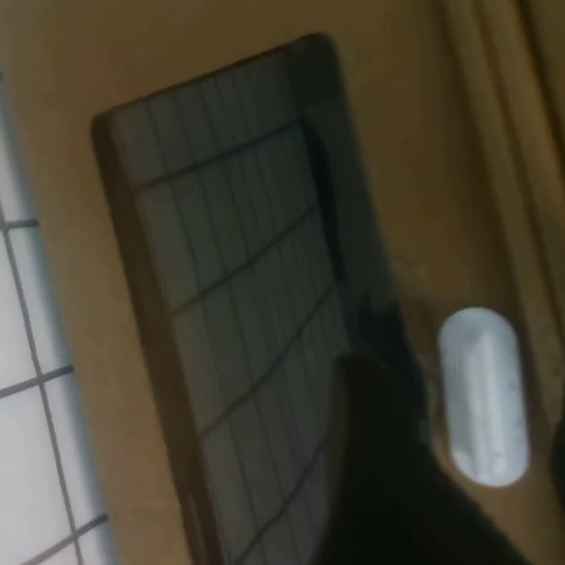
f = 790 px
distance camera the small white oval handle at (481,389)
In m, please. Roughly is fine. 0.17 metres.
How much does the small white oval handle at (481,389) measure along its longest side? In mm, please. 39 millimetres.
